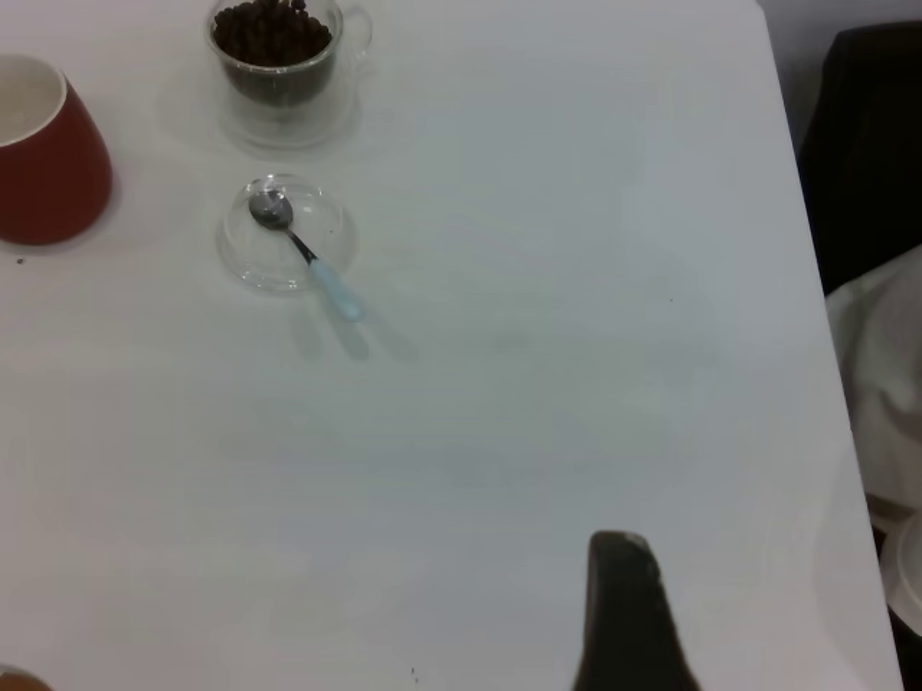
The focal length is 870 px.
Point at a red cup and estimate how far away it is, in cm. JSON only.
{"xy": [45, 151], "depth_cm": 49.7}
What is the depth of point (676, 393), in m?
0.533
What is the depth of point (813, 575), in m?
0.480
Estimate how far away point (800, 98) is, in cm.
84.5
